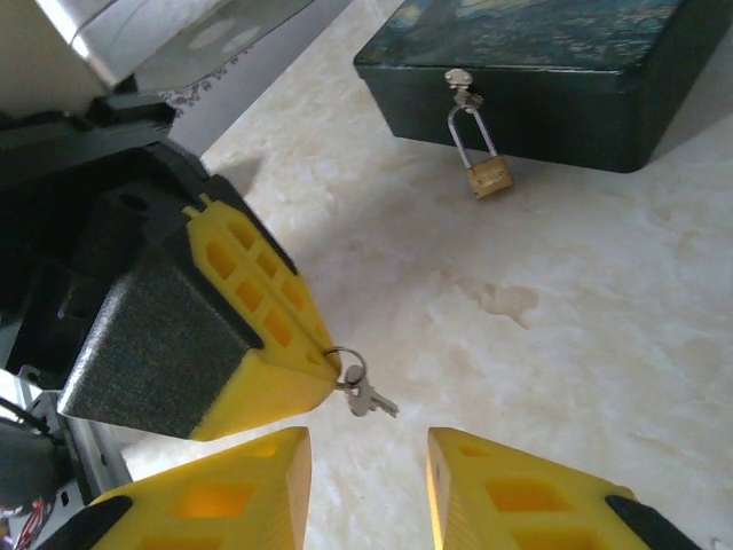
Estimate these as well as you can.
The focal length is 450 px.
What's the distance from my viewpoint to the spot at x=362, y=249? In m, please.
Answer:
~0.389 m
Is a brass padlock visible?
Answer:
yes
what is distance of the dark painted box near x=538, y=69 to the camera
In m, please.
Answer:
~0.283 m
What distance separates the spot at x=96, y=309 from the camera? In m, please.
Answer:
~0.103 m
